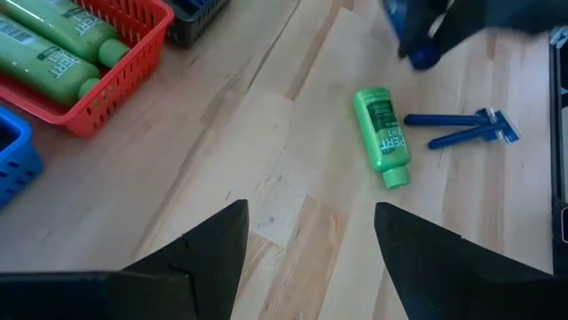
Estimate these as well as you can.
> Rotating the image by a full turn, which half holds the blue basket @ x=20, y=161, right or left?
left
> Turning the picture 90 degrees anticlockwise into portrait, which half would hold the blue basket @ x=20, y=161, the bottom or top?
bottom
